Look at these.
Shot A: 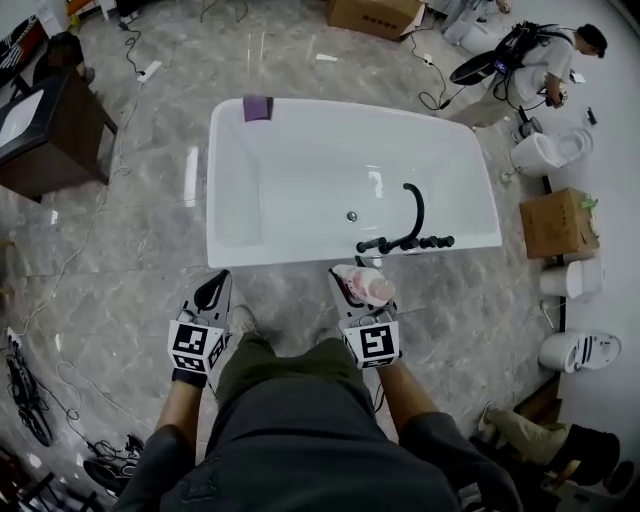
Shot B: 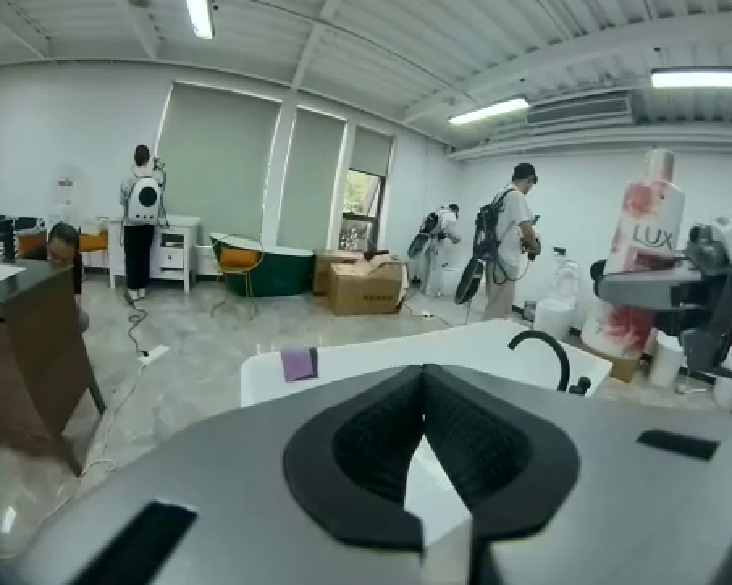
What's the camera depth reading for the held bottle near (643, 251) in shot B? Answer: Around 0.12 m.
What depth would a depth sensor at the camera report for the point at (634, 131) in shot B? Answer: Depth: 1.15 m.
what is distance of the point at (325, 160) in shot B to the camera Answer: 3.25 m or so.
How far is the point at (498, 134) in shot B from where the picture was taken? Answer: 2.80 m or so.
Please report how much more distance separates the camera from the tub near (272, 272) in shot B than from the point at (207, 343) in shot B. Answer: Roughly 1.00 m.
